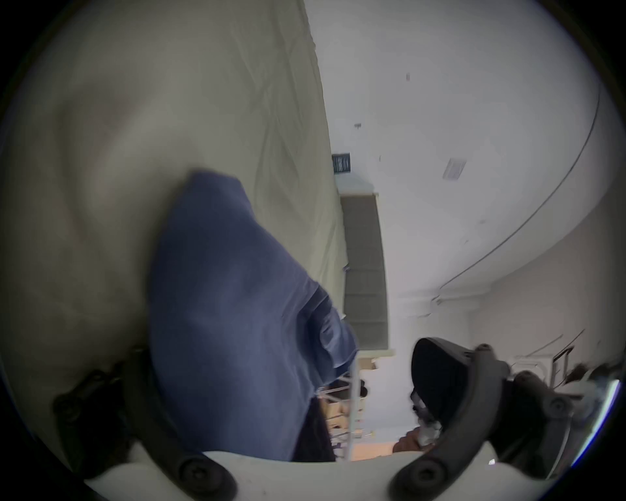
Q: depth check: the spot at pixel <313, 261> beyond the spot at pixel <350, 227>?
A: no
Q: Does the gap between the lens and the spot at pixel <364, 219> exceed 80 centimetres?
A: yes
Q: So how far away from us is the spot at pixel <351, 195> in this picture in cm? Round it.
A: 136 centimetres
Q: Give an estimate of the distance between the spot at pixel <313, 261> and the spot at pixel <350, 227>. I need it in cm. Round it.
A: 83 centimetres
